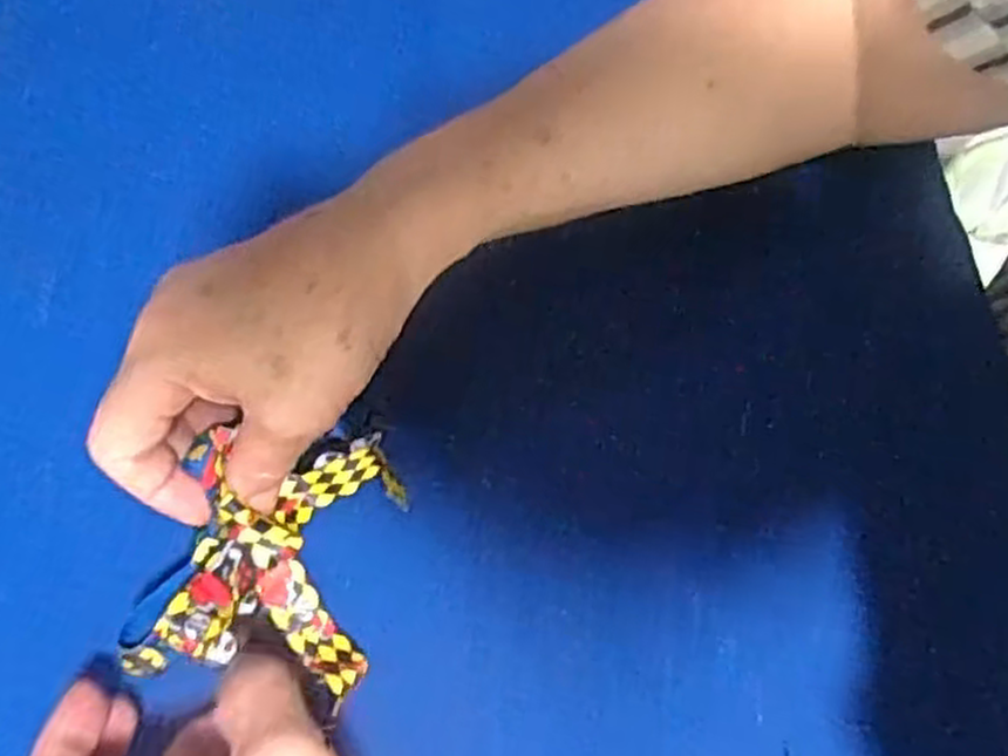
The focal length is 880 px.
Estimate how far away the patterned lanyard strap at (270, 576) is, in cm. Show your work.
Edge pixels: (379, 432), (318, 699)
Real span ≈ 10.8 cm
Span in the image = √((379 - 318)² + (699 - 432)²) = 274 px
Depth = focal length × real span / span in the image = 880 × 10.8 / 274 = 34.7 cm
